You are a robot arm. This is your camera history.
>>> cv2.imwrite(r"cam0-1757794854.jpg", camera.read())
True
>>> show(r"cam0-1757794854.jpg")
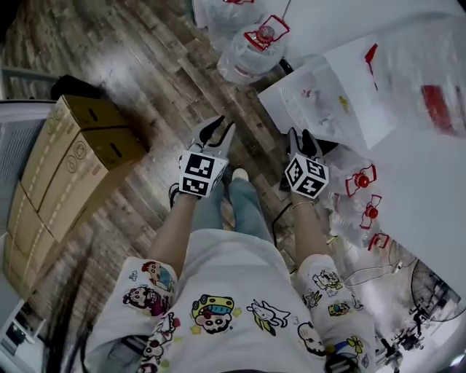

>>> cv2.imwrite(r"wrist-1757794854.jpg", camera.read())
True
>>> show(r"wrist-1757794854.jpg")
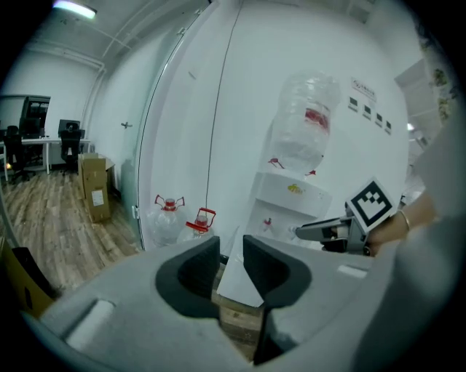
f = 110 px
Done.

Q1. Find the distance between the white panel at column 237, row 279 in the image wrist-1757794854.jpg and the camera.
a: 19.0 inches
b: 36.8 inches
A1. a

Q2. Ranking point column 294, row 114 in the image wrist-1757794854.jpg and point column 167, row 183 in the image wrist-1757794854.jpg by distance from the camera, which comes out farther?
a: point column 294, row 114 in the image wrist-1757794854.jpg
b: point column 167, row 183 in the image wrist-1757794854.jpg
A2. b

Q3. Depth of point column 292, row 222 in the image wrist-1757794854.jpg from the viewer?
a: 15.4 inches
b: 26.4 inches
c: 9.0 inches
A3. a

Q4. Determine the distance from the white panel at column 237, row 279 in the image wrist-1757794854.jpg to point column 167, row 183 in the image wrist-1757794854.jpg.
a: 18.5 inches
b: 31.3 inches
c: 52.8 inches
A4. b

